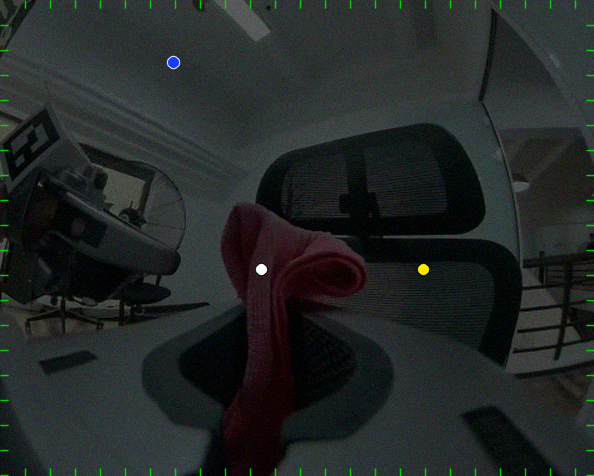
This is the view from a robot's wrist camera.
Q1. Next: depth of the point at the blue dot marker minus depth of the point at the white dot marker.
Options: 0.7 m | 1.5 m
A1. 1.5 m

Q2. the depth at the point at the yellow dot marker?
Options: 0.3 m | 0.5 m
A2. 0.3 m

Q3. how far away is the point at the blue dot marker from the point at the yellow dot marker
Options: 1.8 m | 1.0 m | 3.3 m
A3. 3.3 m

